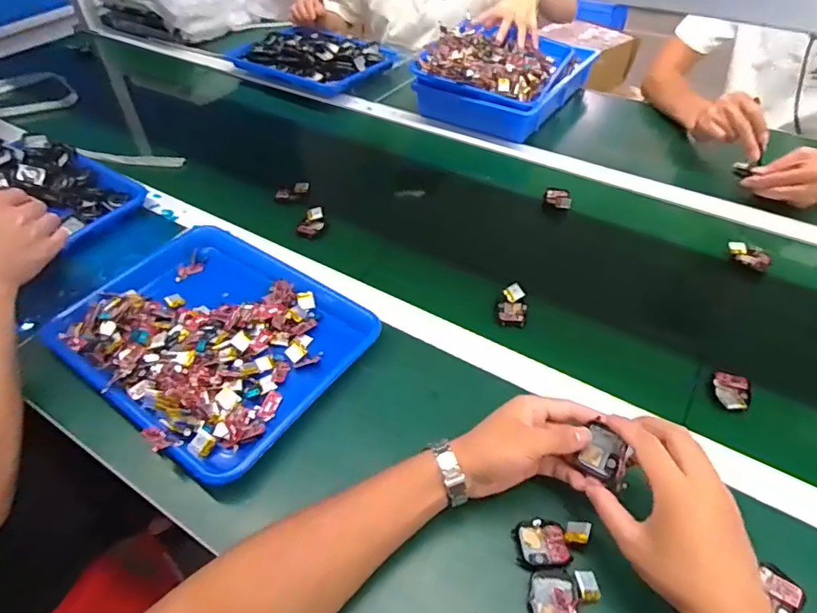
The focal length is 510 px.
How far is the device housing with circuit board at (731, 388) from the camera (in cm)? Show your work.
Edges: (731, 373), (731, 411)
Real size: about 4.1 cm
Apparent size = 411 - 373 = 38 px
Depth = focal length * real size / apparent size = 510 * 4.1 / 38 = 55.0 cm
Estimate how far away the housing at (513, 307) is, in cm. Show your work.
Edges: (515, 281), (515, 326)
Real size: about 5.5 cm
Apparent size = 326 - 281 = 45 px
Depth = focal length * real size / apparent size = 510 * 5.5 / 45 = 62.3 cm
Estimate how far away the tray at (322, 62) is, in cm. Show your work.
Edges: (227, 56), (397, 58)
Real size: about 38.0 cm
Apparent size = sqrt((397 - 227)^2 + (58 - 56)^2) = 170 px
Depth = focal length * real size / apparent size = 510 * 38.0 / 170 = 114.0 cm
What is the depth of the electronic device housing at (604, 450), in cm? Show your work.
Edges: (574, 456), (621, 479)
Real size: about 4.4 cm
Apparent size = sqrt((621 - 574)^2 + (479 - 456)^2) = 52 px
Depth = focal length * real size / apparent size = 510 * 4.4 / 52 = 43.2 cm
